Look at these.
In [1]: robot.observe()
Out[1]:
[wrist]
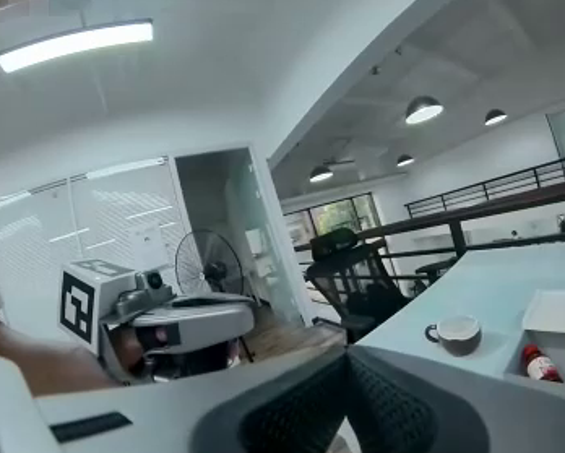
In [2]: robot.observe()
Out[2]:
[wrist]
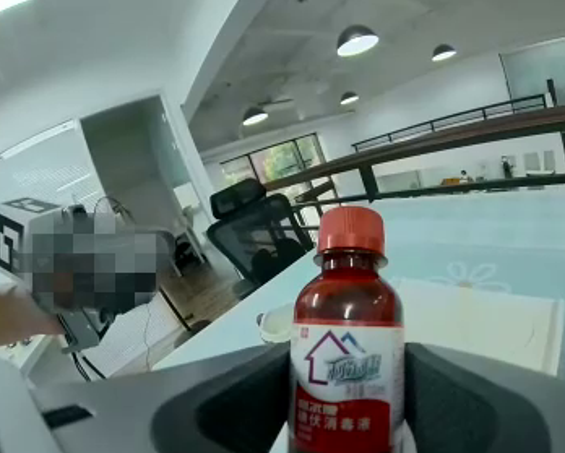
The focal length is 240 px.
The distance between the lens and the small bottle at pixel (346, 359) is 0.08 m.
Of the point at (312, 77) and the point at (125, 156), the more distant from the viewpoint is the point at (312, 77).
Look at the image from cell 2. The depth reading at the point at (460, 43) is 3.73 m.
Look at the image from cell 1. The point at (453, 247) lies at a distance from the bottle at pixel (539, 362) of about 1.13 m.
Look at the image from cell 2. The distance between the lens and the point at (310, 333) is 0.09 m.
